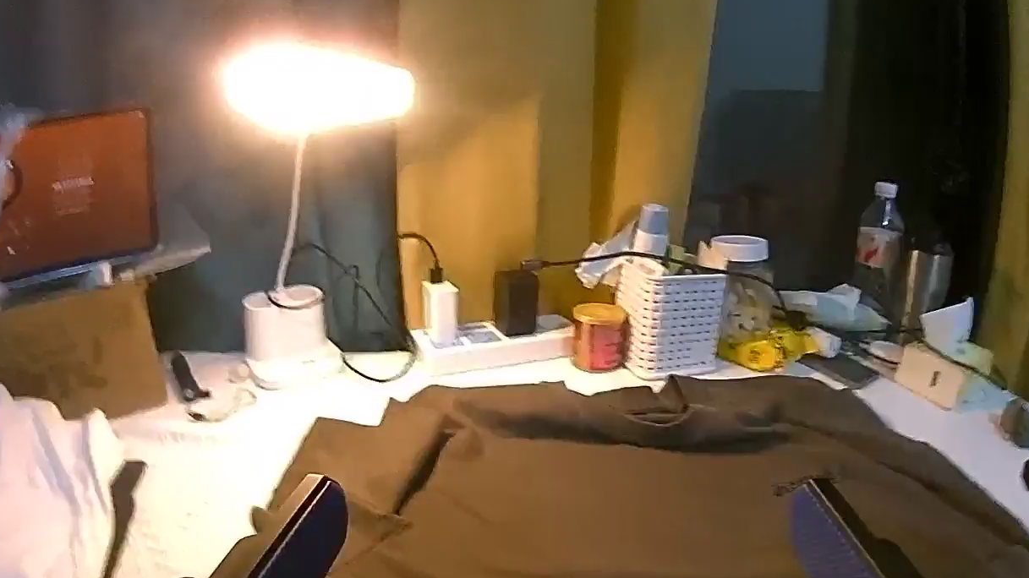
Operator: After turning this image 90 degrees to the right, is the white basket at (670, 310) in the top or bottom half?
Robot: bottom
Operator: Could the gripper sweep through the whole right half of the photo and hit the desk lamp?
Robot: no
